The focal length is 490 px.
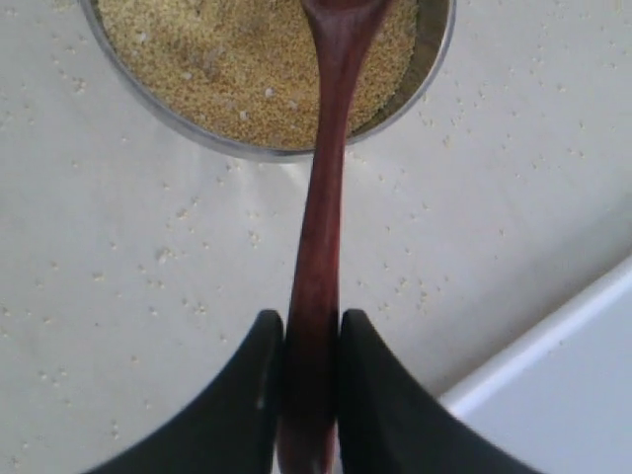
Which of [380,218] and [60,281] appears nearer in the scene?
[60,281]

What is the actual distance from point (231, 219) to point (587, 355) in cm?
20.4

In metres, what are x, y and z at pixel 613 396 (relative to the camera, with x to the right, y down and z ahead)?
(0.164, 0.098, 0.268)

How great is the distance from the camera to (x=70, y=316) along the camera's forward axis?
20.6 cm

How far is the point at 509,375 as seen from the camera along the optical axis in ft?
0.82

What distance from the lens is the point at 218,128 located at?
0.18 meters

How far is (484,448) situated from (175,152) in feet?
0.62

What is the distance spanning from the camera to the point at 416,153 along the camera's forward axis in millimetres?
252

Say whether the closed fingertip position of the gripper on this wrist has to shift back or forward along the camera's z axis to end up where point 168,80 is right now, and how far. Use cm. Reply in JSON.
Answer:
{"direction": "forward", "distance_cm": 5.7}

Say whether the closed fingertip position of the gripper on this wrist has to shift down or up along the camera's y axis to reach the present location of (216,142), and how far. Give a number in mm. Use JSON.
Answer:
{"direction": "up", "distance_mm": 56}

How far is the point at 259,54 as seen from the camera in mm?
198

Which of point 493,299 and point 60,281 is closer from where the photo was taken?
point 60,281

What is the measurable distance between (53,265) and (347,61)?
15.5 centimetres

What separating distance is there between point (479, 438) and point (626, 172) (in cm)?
27.3

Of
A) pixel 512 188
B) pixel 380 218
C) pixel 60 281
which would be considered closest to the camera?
pixel 60 281

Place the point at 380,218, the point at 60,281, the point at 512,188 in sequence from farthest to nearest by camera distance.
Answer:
the point at 512,188
the point at 380,218
the point at 60,281

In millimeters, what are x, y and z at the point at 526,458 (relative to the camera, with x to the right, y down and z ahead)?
(109, 124, 252)

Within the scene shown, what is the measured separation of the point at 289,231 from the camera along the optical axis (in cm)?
23.2

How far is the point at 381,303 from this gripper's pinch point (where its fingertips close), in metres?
0.12

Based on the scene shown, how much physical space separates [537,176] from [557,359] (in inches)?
3.90

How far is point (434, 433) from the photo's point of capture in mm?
70

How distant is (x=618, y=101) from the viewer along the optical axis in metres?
0.29

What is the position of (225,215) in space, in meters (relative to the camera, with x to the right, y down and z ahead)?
(-0.041, 0.000, 0.225)

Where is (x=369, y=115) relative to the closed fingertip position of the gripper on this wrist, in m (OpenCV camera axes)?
(0.023, -0.073, 0.078)

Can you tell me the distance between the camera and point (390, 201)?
0.25 meters

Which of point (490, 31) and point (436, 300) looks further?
point (490, 31)

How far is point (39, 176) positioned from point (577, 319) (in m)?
0.27
